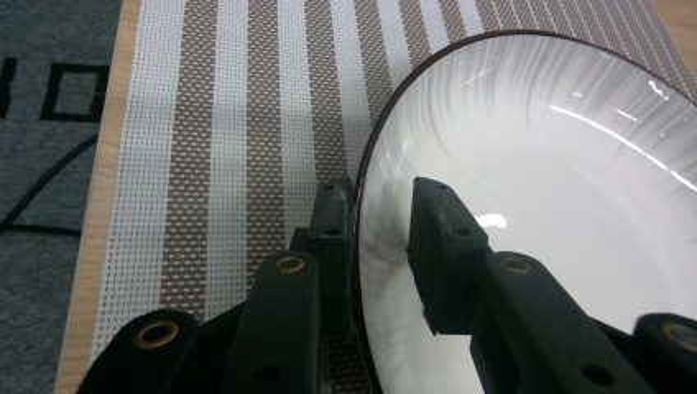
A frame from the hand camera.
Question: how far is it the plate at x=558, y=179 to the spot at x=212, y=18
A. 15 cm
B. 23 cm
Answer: A. 15 cm

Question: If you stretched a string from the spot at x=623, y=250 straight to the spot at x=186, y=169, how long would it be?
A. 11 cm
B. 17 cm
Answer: B. 17 cm

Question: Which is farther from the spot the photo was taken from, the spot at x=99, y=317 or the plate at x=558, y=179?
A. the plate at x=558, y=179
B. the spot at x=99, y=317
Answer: A. the plate at x=558, y=179

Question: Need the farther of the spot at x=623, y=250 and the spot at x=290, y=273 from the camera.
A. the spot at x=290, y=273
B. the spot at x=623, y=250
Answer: B. the spot at x=623, y=250

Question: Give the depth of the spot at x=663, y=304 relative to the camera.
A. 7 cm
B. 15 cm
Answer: B. 15 cm

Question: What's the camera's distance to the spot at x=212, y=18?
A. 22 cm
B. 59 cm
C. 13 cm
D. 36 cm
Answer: C. 13 cm

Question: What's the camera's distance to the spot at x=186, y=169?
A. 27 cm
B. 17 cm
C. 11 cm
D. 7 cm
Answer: C. 11 cm

